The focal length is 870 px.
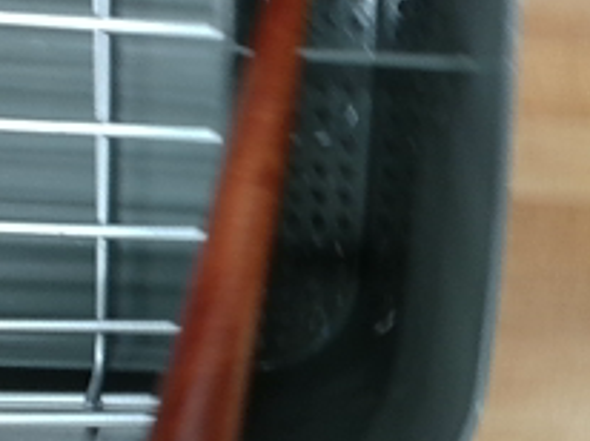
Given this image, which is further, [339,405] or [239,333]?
[339,405]

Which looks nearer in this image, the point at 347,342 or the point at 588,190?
the point at 347,342

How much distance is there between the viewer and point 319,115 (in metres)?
0.265

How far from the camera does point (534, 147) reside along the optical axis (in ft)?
1.080

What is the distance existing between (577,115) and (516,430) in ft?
0.412

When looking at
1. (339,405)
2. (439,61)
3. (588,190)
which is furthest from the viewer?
(588,190)

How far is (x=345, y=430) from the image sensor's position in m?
0.224

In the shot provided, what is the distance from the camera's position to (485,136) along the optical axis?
171mm

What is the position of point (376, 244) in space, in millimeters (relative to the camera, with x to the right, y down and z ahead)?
(25, 8, 271)

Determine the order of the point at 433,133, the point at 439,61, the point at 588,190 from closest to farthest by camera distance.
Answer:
1. the point at 439,61
2. the point at 433,133
3. the point at 588,190

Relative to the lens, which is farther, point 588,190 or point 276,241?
point 588,190

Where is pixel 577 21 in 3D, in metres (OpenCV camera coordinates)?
(0.103, -0.072, 0.322)

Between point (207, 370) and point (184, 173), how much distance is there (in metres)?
0.172

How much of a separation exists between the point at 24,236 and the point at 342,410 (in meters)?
0.118

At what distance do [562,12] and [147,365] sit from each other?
0.193 meters

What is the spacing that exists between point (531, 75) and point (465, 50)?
0.503ft

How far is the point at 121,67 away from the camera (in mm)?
271

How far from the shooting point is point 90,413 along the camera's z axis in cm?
24.5

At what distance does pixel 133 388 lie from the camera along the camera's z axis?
0.276 m

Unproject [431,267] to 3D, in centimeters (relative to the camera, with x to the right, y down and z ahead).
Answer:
(3.2, 1.1, 20.6)

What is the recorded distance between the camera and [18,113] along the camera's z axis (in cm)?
27.3

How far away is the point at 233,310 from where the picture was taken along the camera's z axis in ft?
0.395

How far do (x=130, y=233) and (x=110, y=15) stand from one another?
0.065 m
